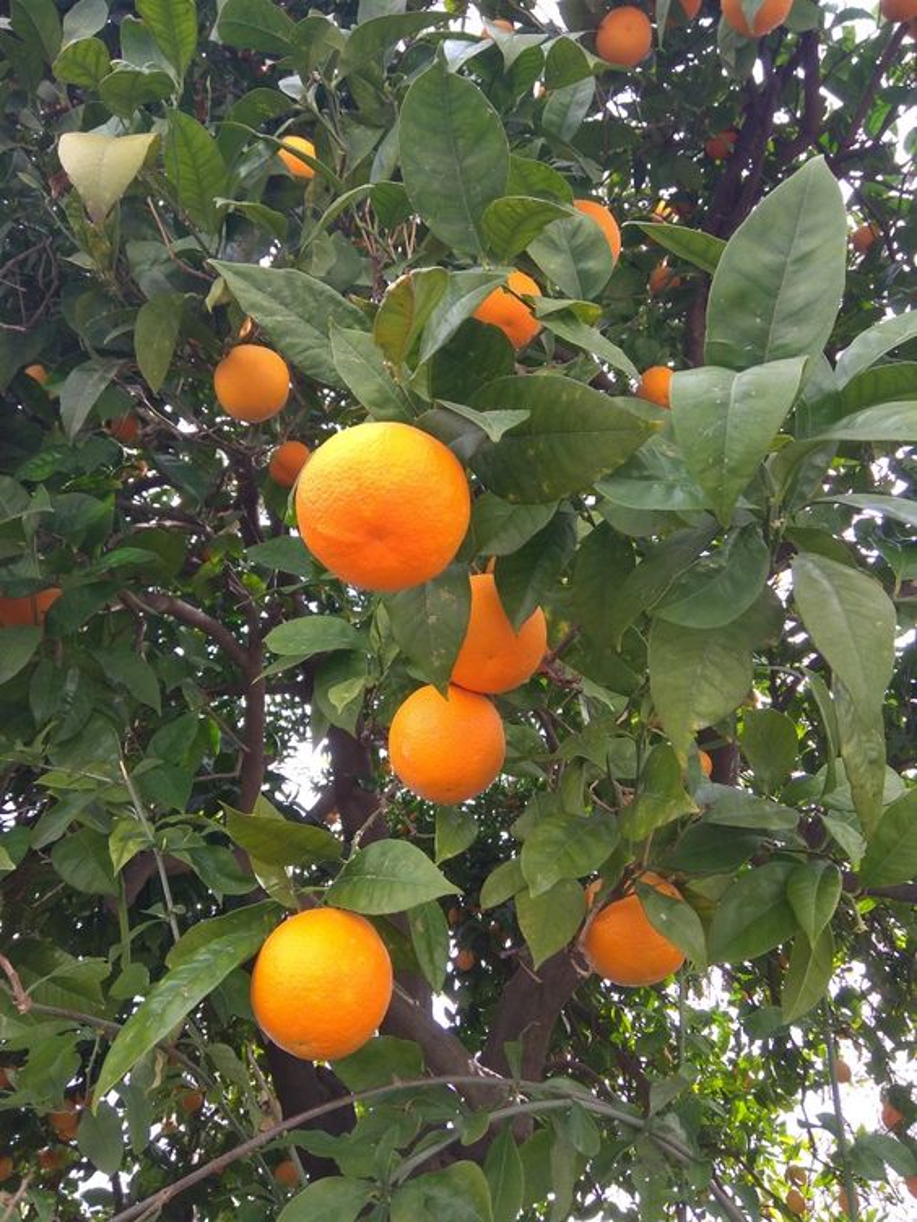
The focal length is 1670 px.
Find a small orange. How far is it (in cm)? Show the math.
Pixel: (382, 506)
Opposite edges: (296, 486), (467, 524)
Span in pixels = √((467 − 296)² + (524 − 486)²) = 175 px
Actual span ≈ 7.3 cm
Depth = focal length × actual span / span in pixels = 1670 × 7.3 / 175 = 69.7 cm
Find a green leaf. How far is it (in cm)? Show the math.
Pixel: (781, 275)
Opposite edges: (738, 368), (828, 169)
Span in pixels = √((828 − 738)² + (368 − 169)²) = 218 px
Actual span ≈ 9.3 cm
Depth = focal length × actual span / span in pixels = 1670 × 9.3 / 218 = 71.2 cm
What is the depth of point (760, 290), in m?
0.713
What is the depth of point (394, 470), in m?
0.689
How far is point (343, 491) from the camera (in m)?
0.698
